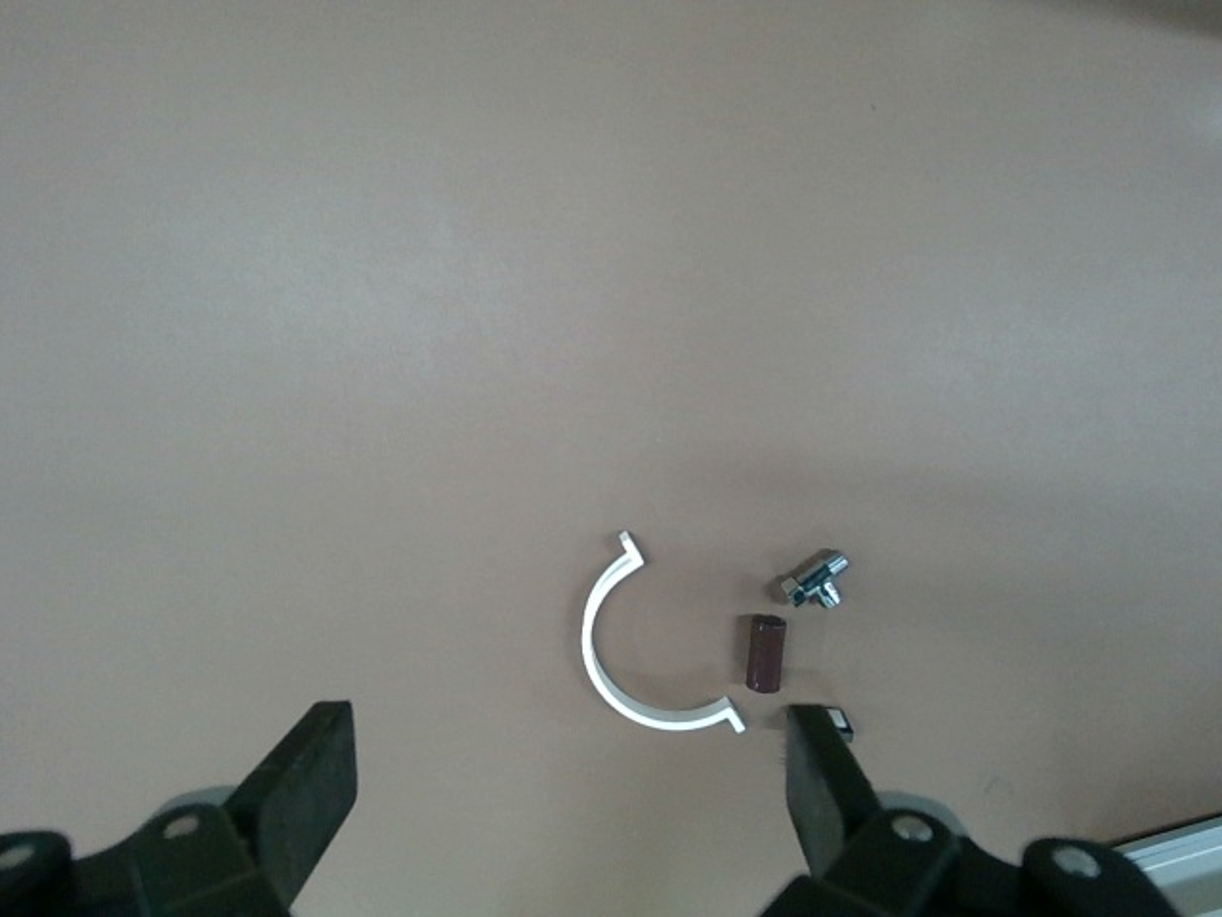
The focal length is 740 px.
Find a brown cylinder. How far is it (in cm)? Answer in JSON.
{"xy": [766, 652], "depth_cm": 63.0}
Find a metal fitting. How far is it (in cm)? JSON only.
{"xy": [820, 574], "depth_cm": 62.4}
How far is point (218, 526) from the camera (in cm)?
63.0
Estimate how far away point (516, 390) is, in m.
0.62
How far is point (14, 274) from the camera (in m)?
0.60
